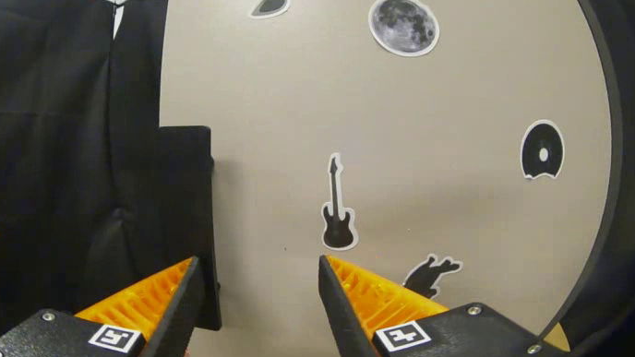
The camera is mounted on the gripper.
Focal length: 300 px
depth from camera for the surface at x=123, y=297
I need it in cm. Estimated at 9.3 centimetres.
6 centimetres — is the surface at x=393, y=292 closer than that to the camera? Nope
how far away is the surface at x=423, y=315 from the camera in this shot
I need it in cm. Maybe 9.7 centimetres.
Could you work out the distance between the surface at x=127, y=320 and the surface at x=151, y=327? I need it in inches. Roughly 0.4 inches in a straight line.
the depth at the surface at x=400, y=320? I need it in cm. Looks like 9.7 centimetres.
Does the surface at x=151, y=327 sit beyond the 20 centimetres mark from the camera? Nope
